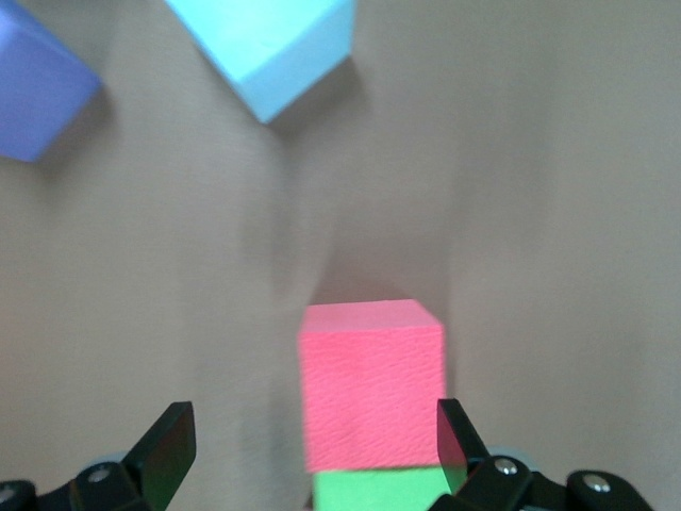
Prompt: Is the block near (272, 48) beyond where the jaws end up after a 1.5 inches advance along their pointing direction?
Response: nope

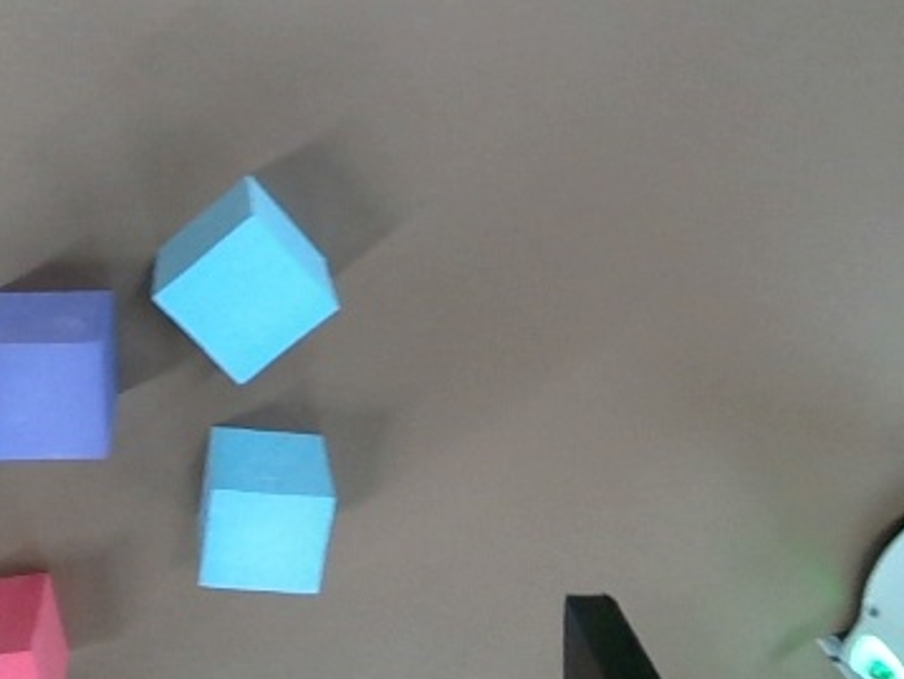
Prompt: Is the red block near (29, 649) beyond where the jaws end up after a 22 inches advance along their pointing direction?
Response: nope

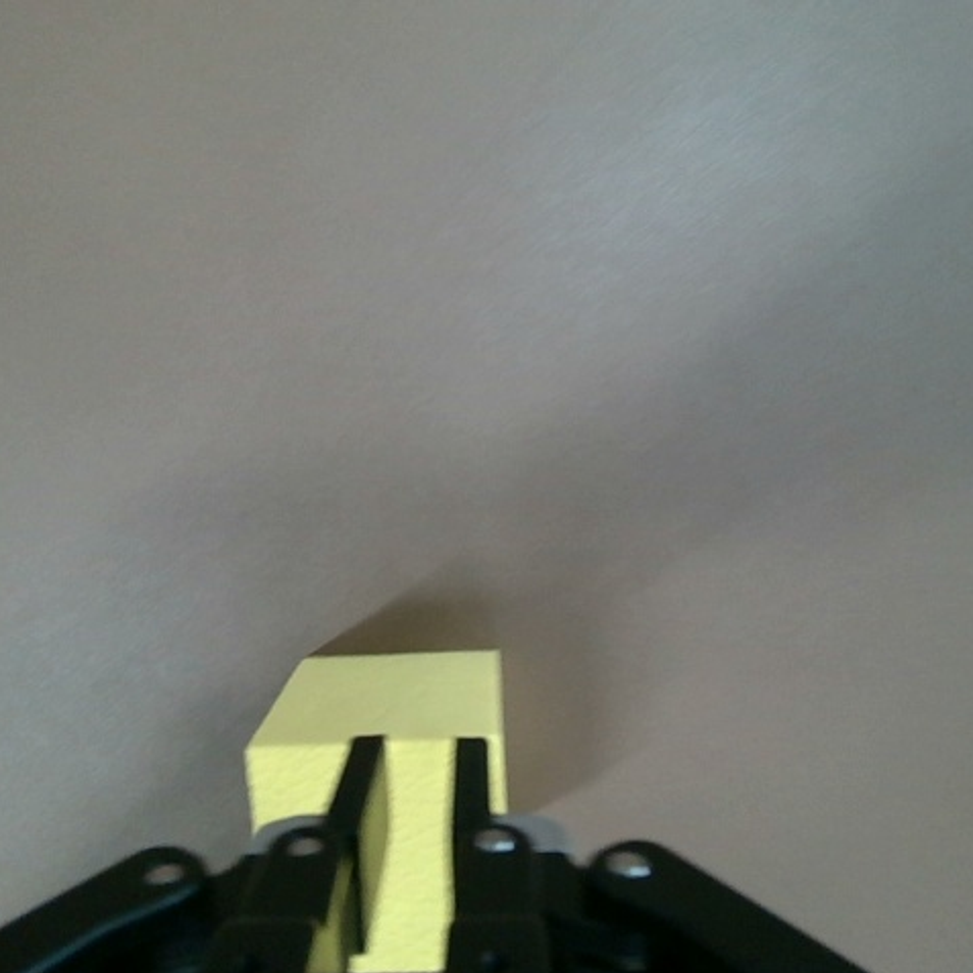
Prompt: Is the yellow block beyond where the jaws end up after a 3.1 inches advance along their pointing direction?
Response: nope

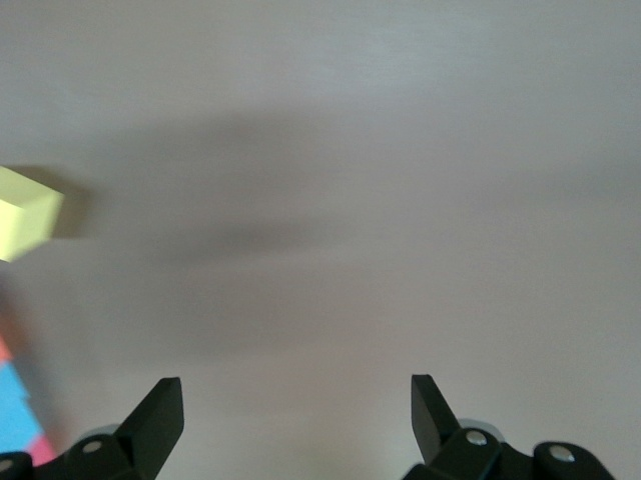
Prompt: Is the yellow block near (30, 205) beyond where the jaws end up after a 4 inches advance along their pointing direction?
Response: yep

